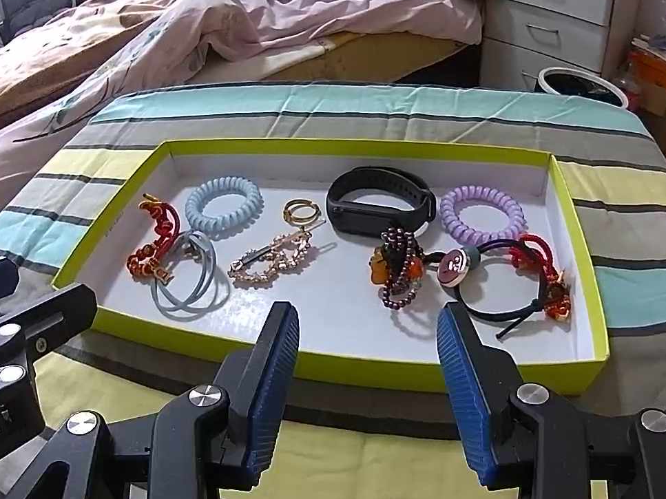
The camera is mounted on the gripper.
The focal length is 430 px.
> Measured side to side, is the black wristband @ (366, 220) larger than 5.2 inches? Return a boolean.
false
> I'd like the distance from the camera to the black wristband @ (366, 220). Reply in plain English.
The distance from the camera to the black wristband @ (366, 220) is 9.6 inches.
